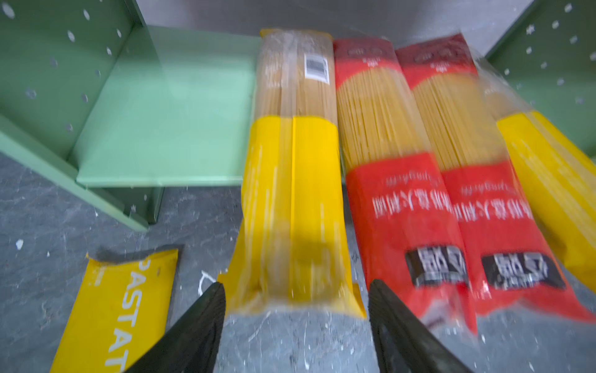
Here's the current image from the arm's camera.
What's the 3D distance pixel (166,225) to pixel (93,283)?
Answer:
It comes to 79 millimeters.
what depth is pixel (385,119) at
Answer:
I'd say 179 millimeters.
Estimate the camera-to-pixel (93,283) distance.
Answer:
Roughly 206 millimeters from the viewpoint.
